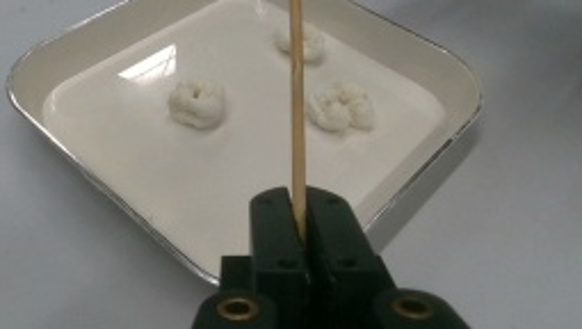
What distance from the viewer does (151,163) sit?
0.185 m

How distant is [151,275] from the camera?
0.514 ft

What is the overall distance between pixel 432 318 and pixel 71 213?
141mm

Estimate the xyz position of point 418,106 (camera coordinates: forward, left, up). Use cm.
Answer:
(22.4, -5.5, 2.5)

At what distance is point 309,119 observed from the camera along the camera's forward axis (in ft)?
0.690

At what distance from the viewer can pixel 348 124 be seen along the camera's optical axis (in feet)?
0.670

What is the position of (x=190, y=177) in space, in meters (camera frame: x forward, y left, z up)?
(0.183, 0.038, -0.005)

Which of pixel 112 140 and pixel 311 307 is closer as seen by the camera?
pixel 311 307

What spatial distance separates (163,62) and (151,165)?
0.202 feet

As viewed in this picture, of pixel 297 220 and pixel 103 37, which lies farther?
pixel 103 37

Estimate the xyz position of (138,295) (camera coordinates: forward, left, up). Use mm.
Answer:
(151, 49, -42)

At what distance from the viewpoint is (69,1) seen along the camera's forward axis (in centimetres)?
25.3

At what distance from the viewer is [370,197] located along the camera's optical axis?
0.616 ft

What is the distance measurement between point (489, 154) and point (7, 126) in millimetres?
198

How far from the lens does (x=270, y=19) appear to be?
0.840 ft

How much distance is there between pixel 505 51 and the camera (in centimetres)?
26.4

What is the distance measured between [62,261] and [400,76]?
0.543ft

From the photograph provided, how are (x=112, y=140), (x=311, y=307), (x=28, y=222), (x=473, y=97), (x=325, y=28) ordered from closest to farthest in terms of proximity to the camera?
(x=311, y=307) → (x=28, y=222) → (x=112, y=140) → (x=473, y=97) → (x=325, y=28)

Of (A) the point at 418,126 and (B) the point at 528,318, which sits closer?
(B) the point at 528,318

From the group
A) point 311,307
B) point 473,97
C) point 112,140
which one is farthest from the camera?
point 473,97

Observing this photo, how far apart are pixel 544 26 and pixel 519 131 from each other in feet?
0.299

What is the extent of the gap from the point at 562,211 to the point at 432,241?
56 millimetres

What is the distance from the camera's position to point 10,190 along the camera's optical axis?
0.172 m
